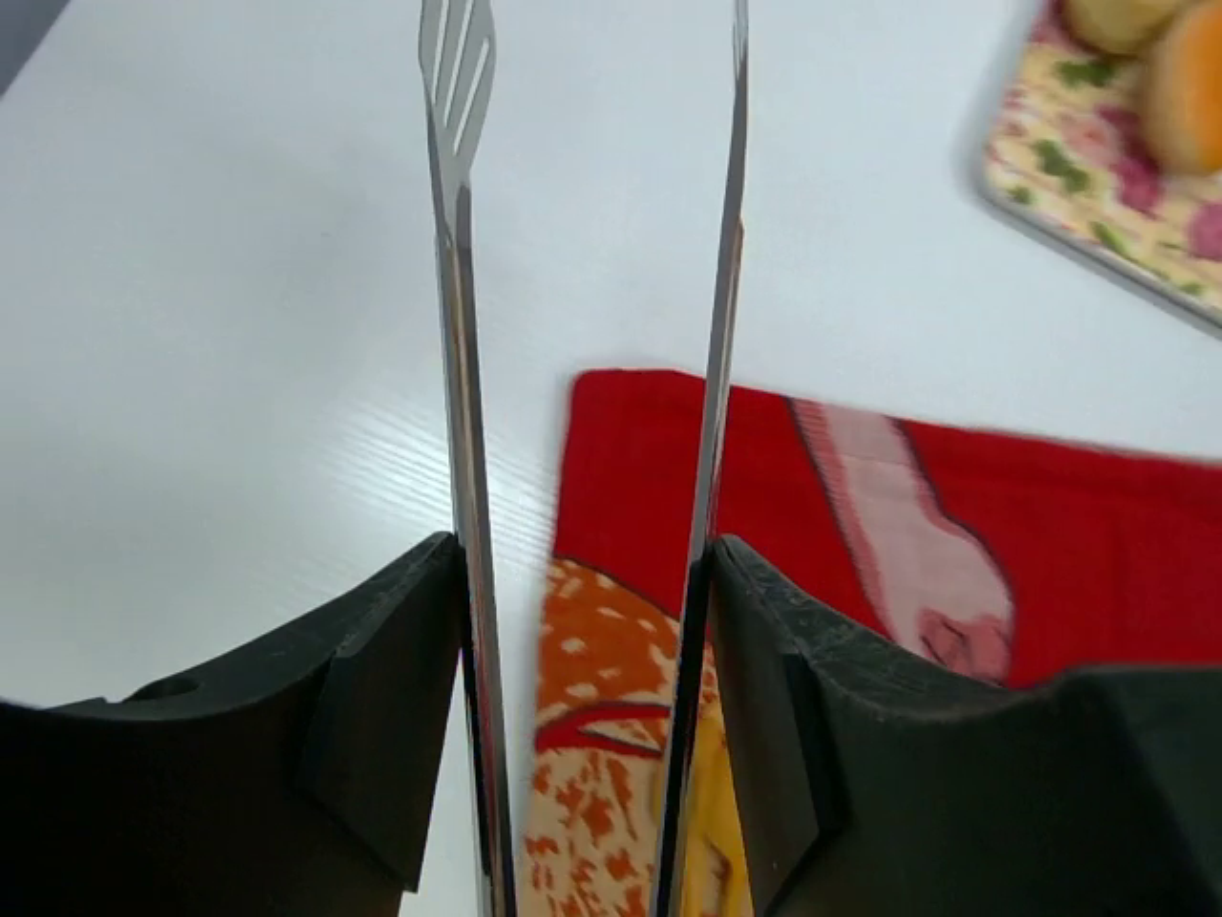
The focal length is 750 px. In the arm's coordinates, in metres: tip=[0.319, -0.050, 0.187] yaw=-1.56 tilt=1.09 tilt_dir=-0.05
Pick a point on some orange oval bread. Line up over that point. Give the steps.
Orange oval bread: pixel (1180, 106)
Going straight down, the gripper lands at: (556, 587)
Offset right in the picture: about 0.300 m
Offset up in the picture: about 0.231 m
Picture right, in the arm's axes = (cos(yaw), sin(yaw)) = (cos(-1.56), sin(-1.56)) = (0.011, -1.000)
Picture up, in the arm's axes = (-sin(yaw), cos(yaw)) = (1.000, 0.011)
Move = offset right * picture right + offset up * picture up = 0.300 * (0.011, -1.000) + 0.231 * (1.000, 0.011) = (0.234, -0.297) m
Goal = tip + move = (0.319, -0.050) + (0.234, -0.297) = (0.553, -0.347) m
Distance to move = sqrt(0.234^2 + (-0.297)^2) = 0.378 m
Already lined up (within 0.02 m)? 0.378 >= 0.02, so no
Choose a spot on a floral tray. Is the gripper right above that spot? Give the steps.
Floral tray: pixel (1072, 170)
Going straight down, the gripper lands at: (556, 587)
Offset right in the picture: about 0.272 m
Offset up in the picture: about 0.220 m
Picture right, in the arm's axes = (cos(yaw), sin(yaw)) = (cos(-1.56), sin(-1.56)) = (0.011, -1.000)
Picture up, in the arm's axes = (-sin(yaw), cos(yaw)) = (1.000, 0.011)
Move = offset right * picture right + offset up * picture up = 0.272 * (0.011, -1.000) + 0.220 * (1.000, 0.011) = (0.223, -0.270) m
Goal = tip + move = (0.319, -0.050) + (0.223, -0.270) = (0.542, -0.320) m
Distance to move = sqrt(0.223^2 + (-0.270)^2) = 0.350 m
Lined up (within 0.02 m)? 0.350 >= 0.02, so no
